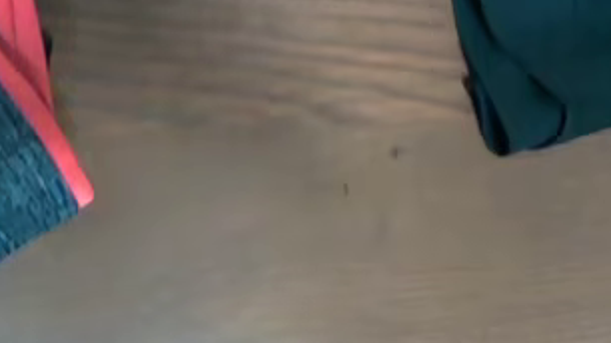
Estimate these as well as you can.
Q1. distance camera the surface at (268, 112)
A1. 36.1 cm

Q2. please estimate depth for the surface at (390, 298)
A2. 36.0 cm

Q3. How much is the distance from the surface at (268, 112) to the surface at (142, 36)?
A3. 7.7 cm

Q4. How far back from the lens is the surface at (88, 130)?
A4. 32.6 cm

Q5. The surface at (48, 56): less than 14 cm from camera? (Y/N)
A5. N

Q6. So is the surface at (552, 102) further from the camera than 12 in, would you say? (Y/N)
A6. Y

